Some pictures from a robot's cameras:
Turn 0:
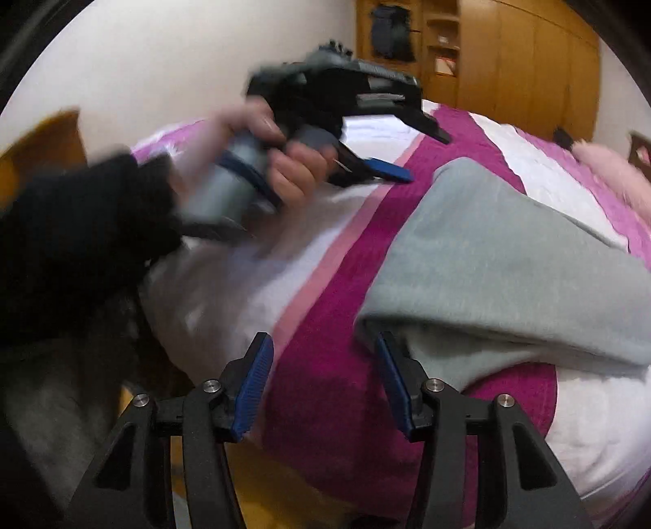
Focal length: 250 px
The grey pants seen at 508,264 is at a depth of 136 mm.
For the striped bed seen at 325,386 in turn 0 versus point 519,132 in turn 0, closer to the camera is the striped bed seen at 325,386 in turn 0.
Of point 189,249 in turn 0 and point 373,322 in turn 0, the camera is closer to point 373,322 in turn 0.
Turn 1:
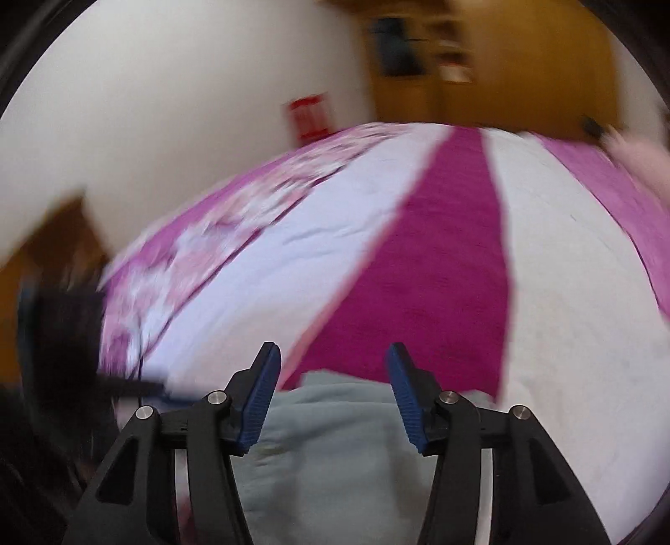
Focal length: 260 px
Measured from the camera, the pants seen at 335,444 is 150 mm away.
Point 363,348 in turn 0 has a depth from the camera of 129 mm.
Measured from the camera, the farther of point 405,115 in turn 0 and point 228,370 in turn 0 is point 405,115 in turn 0.
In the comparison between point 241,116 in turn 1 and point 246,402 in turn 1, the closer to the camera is point 246,402 in turn 1.
